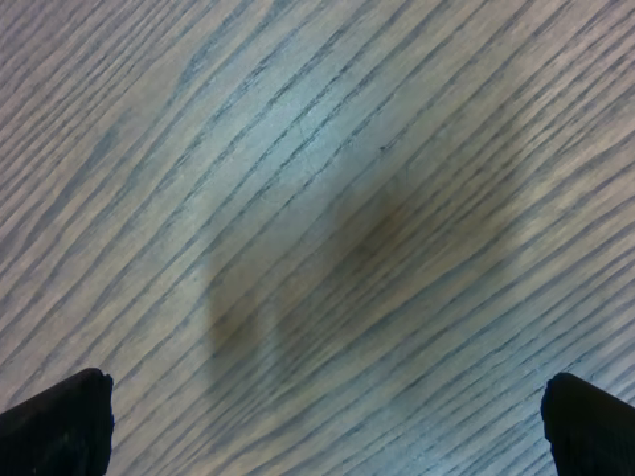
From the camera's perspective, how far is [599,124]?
14.6 centimetres

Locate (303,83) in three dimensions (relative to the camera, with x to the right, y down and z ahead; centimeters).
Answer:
(-0.5, -5.6, 15.5)

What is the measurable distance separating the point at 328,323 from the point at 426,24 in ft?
0.38

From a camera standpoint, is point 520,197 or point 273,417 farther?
point 273,417

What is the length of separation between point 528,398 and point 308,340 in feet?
0.29

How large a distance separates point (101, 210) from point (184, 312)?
2.00 inches

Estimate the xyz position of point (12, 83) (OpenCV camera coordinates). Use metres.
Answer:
(-0.115, -0.059, 0.167)

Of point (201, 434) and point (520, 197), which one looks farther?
point (201, 434)

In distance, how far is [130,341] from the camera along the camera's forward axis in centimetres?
17.6

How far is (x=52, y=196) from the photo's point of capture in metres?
0.17

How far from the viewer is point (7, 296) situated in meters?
0.18

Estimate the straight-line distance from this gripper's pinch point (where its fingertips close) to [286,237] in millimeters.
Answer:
78

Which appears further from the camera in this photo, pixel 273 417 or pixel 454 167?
pixel 273 417

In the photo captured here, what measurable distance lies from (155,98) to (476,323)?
147 millimetres

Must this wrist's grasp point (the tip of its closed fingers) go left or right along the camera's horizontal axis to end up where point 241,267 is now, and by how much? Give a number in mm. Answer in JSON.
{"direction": "left", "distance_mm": 34}

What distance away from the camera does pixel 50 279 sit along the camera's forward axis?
0.578 ft

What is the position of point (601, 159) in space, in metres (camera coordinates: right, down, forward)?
(0.102, -0.028, 0.147)

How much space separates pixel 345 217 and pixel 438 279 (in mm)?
42

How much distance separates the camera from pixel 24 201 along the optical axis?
0.17 m

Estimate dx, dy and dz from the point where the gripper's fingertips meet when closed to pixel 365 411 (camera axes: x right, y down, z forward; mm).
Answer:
(15, 34, 74)

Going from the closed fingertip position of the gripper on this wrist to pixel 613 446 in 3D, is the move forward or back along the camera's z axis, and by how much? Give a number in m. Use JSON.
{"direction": "back", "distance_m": 0.025}

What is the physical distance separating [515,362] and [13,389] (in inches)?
8.03

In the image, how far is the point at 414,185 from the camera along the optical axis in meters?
0.16

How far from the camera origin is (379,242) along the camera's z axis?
16.0cm

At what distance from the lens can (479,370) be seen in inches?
6.38
